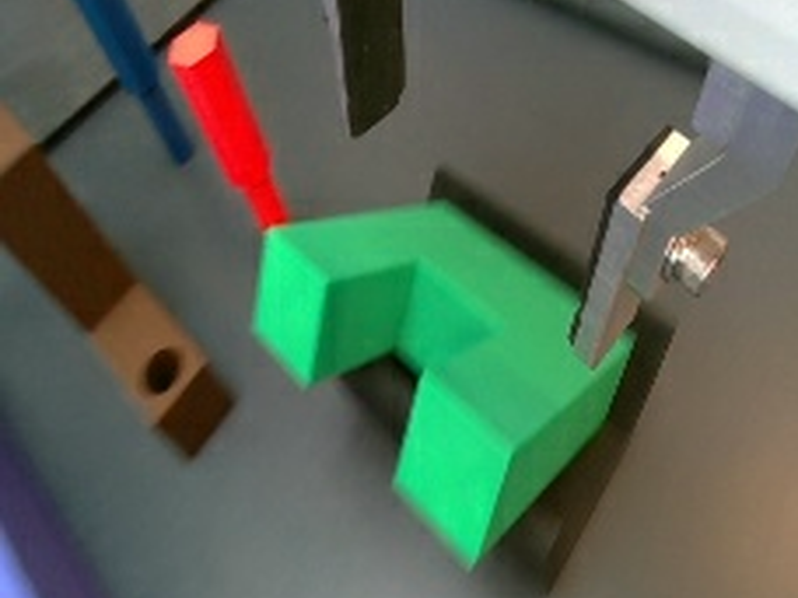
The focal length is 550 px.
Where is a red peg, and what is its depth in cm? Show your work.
Location: (201, 61)
Edges: (208, 135), (254, 117)
Apparent size = √((254 - 208)² + (135 - 117)²) = 49 px
True size ≈ 2.1 cm
Depth = focal length × true size / apparent size = 550 × 2.1 / 49 = 23.6 cm
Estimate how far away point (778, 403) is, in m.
0.228
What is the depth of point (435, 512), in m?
0.156
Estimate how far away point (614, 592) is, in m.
0.207
